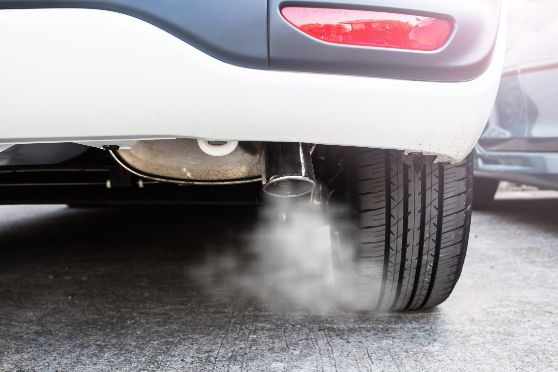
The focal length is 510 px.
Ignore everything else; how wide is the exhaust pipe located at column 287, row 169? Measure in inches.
3.0 inches wide.
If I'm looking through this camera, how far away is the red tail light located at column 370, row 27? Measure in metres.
0.604 metres.
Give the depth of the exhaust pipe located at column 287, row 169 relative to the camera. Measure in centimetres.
I'd say 68.4 centimetres.
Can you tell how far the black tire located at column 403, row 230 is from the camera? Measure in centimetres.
Around 85.0 centimetres.
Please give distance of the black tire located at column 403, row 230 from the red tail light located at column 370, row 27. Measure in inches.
approx 14.8 inches
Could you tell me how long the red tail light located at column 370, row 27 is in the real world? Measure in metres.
Roughly 0.200 metres.
